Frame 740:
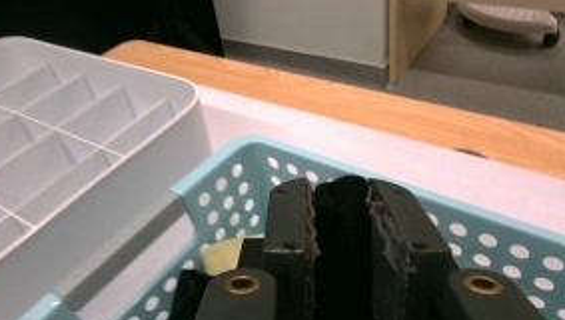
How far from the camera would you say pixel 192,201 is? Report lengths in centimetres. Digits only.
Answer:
25.7
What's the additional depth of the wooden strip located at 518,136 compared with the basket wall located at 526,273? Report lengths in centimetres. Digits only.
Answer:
19.3
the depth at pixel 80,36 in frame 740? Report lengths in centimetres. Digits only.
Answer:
135.8
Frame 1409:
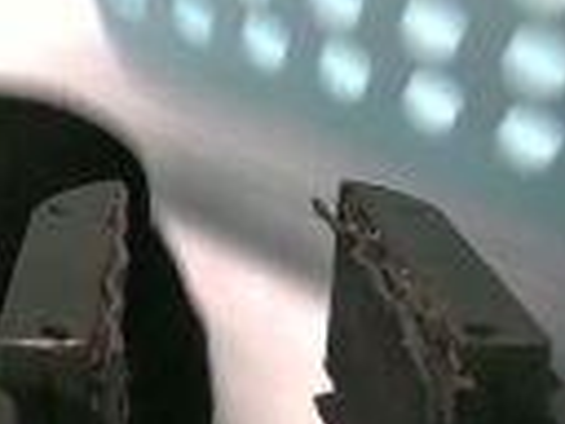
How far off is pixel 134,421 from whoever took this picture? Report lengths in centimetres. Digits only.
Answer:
11.8
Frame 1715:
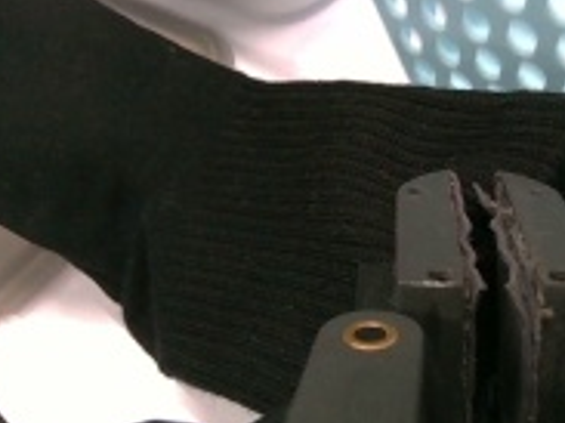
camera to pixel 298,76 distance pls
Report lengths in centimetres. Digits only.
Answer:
28.0
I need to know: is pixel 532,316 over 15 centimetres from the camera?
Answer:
No.
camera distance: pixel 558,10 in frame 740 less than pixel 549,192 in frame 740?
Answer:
No.
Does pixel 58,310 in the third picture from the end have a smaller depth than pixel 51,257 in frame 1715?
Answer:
Yes.
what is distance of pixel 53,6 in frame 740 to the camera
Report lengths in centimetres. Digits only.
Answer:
126.7
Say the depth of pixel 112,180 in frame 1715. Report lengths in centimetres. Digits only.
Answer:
19.1
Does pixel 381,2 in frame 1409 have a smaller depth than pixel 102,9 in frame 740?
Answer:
Yes.
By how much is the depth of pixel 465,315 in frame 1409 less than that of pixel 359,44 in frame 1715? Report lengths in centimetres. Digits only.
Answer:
19.5
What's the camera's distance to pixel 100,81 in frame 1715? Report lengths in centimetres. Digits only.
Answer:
19.2
